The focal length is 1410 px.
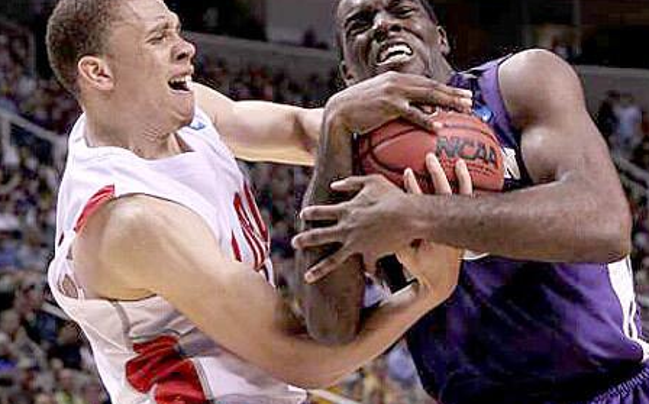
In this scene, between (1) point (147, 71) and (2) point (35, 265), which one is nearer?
(1) point (147, 71)

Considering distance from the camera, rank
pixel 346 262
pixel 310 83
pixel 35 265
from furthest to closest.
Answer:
pixel 310 83, pixel 35 265, pixel 346 262

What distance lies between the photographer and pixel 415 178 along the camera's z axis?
273 cm

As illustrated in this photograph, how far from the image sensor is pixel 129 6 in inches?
127

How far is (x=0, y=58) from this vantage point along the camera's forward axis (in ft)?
50.5

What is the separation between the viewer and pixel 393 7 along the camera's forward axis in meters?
3.26

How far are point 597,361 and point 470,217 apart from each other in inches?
28.2

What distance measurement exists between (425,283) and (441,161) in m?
0.33

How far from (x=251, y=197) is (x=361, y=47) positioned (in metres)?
0.46

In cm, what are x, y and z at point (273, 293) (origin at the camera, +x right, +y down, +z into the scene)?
(-11, 19, 300)

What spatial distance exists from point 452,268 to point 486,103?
42cm

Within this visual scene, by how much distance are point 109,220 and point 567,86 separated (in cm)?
102

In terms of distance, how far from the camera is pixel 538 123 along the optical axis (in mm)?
3022

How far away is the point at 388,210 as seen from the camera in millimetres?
2675

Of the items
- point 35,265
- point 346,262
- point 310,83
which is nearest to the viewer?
point 346,262

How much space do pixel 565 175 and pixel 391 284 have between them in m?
0.68

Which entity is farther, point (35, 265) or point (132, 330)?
point (35, 265)

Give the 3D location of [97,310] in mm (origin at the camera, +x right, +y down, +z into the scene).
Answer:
(-503, 241, 3135)

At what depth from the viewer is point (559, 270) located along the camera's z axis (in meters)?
3.20

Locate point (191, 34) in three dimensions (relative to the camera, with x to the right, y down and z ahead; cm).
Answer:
(-176, -224, 1879)

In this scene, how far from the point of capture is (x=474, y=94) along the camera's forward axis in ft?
10.4

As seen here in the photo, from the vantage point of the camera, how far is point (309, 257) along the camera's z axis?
2.82 m

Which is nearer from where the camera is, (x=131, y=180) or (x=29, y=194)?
(x=131, y=180)
